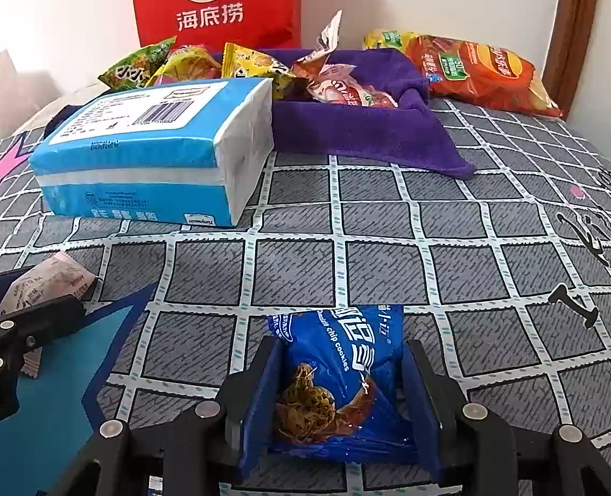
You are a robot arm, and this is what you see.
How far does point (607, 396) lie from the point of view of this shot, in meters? Roughly 0.087 m.
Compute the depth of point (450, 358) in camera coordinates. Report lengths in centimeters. Roughly 11.6 cm.
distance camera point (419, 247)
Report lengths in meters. Roughly 0.162 m.
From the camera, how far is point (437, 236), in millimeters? Roughly 166 mm.
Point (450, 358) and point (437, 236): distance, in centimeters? Roughly 7.2 cm.
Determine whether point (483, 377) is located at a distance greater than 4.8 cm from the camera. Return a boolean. True
